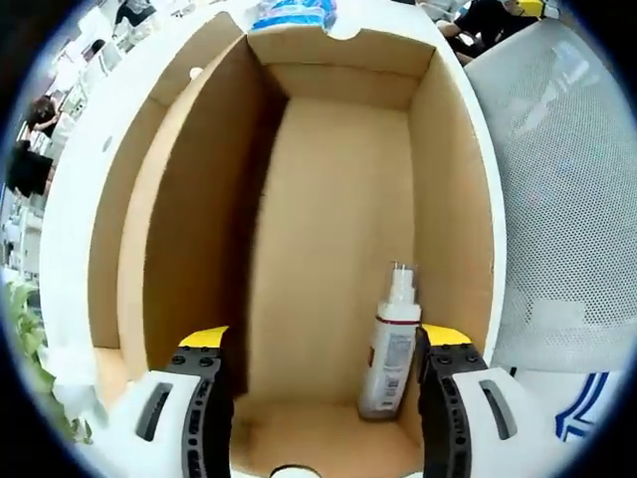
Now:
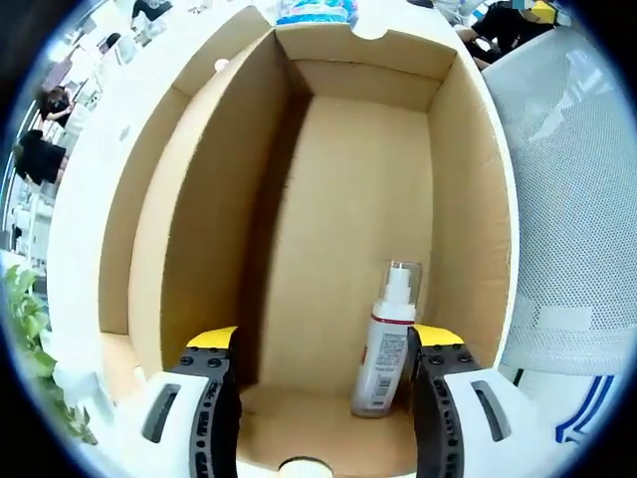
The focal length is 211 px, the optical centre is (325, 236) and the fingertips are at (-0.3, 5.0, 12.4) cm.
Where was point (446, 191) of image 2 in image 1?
[428, 190]
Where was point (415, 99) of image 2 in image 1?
[394, 98]
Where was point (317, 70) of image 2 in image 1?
[292, 73]
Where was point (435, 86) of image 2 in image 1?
[414, 84]
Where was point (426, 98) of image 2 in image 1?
[405, 96]
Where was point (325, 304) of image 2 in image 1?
[314, 307]
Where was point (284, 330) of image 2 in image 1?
[272, 334]
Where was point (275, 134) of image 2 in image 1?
[251, 140]
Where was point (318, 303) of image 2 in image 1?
[305, 306]
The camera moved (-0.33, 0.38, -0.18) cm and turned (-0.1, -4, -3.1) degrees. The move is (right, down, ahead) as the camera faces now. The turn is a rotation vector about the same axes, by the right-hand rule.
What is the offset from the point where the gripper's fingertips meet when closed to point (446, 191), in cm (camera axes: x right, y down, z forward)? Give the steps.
Same point in image 1: (428, 190)
Lens distortion: too large to triangulate
Estimated depth ≈ 13.9 cm
Right of the camera ≈ 9.2 cm
Down from the camera ≈ -3.4 cm
From the fingertips = (right, down, depth) − fingertips = (9.2, -3.4, 13.9) − (-0.3, 5.0, 12.4) = (9.5, -8.4, 1.5) cm
Is that point where the fingertips would close? no
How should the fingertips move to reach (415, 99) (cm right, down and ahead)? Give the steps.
Same point in image 1: (394, 98)
Lens distortion: too large to triangulate
Estimated depth ≈ 16.4 cm
Right of the camera ≈ 9.0 cm
Down from the camera ≈ -13.7 cm
From the fingertips = (right, down, depth) − fingertips = (9.0, -13.7, 16.4) − (-0.3, 5.0, 12.4) = (9.3, -18.7, 4.0) cm
Is that point where the fingertips would close? no
